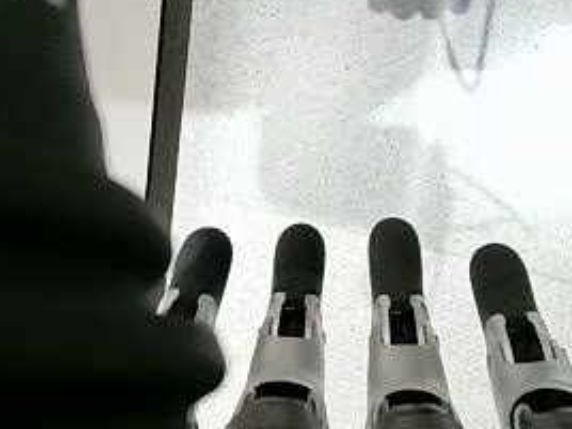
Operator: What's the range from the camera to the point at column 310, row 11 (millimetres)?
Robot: 590 mm
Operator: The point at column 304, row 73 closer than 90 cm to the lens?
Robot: yes
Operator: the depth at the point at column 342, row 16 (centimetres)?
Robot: 58.3 cm
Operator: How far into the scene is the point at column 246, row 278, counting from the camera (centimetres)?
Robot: 67.7 cm
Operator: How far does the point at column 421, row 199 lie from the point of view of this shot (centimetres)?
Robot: 60.6 cm
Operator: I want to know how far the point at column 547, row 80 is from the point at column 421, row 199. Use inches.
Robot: 5.9 in
